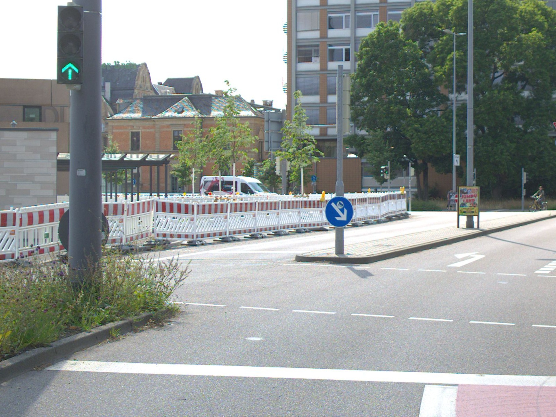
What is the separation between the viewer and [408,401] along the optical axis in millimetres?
8523

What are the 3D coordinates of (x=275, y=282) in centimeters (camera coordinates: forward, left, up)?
(1792, 5, -110)

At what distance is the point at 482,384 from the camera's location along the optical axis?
30.3ft

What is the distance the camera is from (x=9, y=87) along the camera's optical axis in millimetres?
67162

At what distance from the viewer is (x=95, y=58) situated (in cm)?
1235

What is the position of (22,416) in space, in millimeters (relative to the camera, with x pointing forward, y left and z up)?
(7542, 1621, -1307)

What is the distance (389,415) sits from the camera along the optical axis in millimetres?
7950

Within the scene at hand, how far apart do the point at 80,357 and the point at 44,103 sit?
59336 mm

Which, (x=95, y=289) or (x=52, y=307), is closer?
(x=52, y=307)

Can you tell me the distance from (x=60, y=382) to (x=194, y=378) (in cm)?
100

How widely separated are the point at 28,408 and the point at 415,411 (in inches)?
101

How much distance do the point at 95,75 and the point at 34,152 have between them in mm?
18535

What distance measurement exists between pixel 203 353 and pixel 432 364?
199cm

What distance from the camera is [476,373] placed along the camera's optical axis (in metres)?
9.78

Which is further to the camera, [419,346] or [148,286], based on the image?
[148,286]

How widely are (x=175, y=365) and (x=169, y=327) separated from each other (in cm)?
239

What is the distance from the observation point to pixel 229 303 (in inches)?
578

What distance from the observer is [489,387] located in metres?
9.17

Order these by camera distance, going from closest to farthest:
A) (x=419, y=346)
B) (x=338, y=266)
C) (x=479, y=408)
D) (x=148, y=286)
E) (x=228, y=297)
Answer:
(x=479, y=408) → (x=419, y=346) → (x=148, y=286) → (x=228, y=297) → (x=338, y=266)

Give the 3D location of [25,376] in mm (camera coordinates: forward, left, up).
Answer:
(8900, 1884, -1244)

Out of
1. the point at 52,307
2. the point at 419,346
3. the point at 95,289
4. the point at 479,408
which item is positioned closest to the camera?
the point at 479,408

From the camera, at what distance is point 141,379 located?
29.5 feet

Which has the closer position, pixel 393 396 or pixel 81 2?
pixel 393 396
